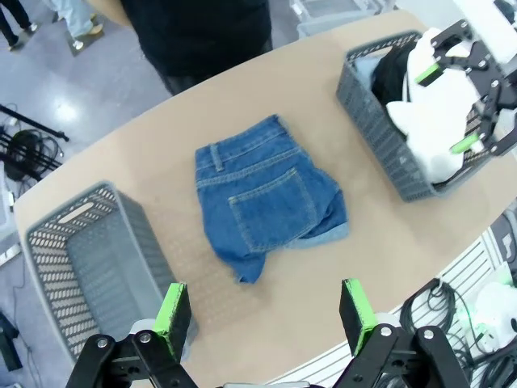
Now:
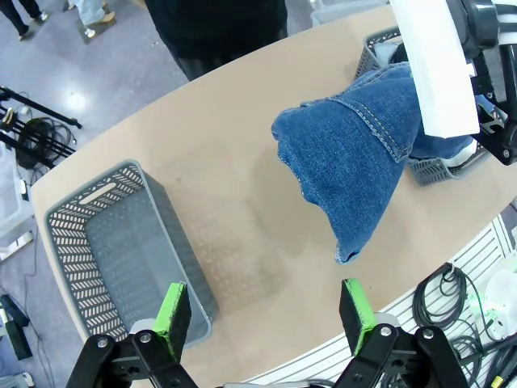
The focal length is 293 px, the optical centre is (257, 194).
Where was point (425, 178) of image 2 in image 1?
[408, 194]
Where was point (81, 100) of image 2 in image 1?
[69, 113]
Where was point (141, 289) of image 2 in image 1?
[122, 308]
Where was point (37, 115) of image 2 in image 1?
[25, 127]
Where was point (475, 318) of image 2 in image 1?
[465, 331]
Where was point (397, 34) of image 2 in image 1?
[380, 47]
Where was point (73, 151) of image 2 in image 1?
[59, 164]
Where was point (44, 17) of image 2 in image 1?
[33, 28]
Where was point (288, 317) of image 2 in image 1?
[269, 337]
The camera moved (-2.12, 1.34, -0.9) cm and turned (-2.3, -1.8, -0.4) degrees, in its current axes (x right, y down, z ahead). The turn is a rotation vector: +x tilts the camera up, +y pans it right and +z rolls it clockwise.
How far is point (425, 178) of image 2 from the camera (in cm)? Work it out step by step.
Same point in image 1: (408, 194)
Lens distortion: too large to triangulate
Estimated depth ≈ 49.6 cm
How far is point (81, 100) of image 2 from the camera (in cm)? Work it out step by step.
Same point in image 1: (69, 113)
Lens distortion: too large to triangulate
Estimated depth ≈ 158.3 cm
